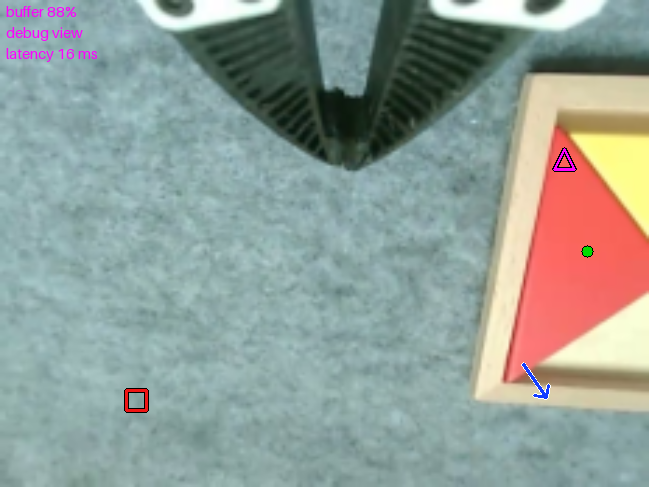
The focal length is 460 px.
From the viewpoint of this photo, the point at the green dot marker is 0.155 meters away.
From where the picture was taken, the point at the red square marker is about 0.204 meters away.
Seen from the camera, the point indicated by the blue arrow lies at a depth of 0.178 meters.
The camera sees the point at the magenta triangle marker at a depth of 0.146 meters.
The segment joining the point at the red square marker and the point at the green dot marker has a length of 0.190 meters.
